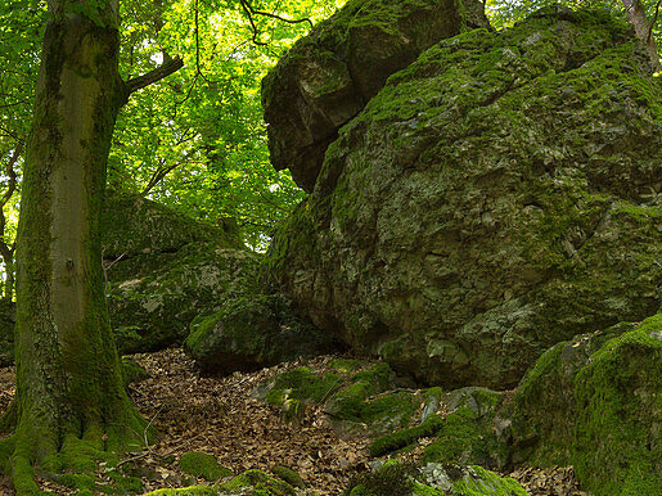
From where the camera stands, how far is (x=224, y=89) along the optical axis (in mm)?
11594

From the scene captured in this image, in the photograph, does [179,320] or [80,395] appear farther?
[179,320]

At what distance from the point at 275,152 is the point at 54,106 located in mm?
6305

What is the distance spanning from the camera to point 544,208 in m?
10.1

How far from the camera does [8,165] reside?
17880 millimetres

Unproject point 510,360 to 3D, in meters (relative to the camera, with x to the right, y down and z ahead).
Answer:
(2.41, 1.63, 9.35)

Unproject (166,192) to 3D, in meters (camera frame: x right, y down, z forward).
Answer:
(-5.51, -1.83, 20.35)

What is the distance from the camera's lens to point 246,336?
11.9 metres

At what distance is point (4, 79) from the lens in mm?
11655

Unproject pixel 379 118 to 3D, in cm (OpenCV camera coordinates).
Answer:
(70, -214, 1150)

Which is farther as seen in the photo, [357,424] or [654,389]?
[357,424]

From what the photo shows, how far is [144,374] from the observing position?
438 inches

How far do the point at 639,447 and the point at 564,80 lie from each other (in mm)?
6662

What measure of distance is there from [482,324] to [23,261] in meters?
6.59

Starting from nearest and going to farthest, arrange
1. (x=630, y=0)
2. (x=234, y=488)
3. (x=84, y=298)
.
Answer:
(x=234, y=488), (x=84, y=298), (x=630, y=0)

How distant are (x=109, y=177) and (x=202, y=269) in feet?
19.5

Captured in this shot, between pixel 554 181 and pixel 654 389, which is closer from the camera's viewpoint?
pixel 654 389

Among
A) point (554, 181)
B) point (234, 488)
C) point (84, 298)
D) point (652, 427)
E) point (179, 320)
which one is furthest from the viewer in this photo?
point (179, 320)

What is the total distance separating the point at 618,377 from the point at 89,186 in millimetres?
6675

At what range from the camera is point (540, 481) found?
6983mm

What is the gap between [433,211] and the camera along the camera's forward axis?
1032 centimetres

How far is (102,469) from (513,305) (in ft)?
20.4

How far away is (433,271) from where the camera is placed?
1022cm
